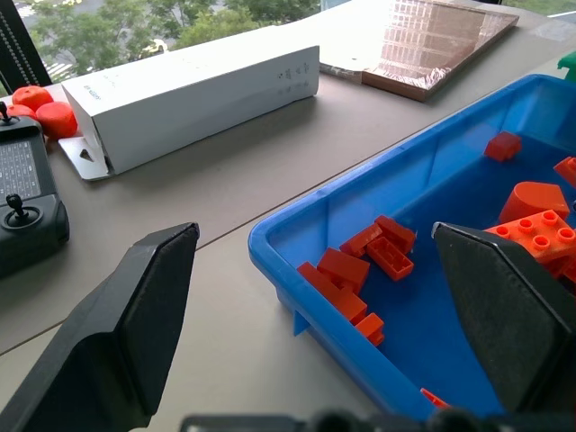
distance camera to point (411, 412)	126 millimetres
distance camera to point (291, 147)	353 millimetres
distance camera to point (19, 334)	210 millimetres
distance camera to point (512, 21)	591 millimetres
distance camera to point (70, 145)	342 millimetres
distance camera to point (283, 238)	199 millimetres
